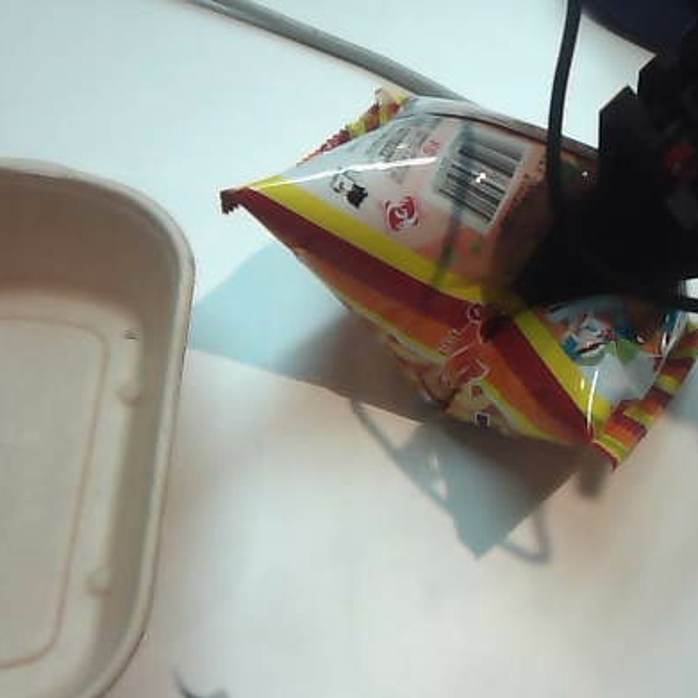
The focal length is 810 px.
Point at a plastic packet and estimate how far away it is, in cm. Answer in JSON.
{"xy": [415, 213], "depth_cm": 25.8}
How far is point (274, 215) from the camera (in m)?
0.25
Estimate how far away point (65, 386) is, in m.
0.29
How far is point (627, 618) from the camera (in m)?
0.31
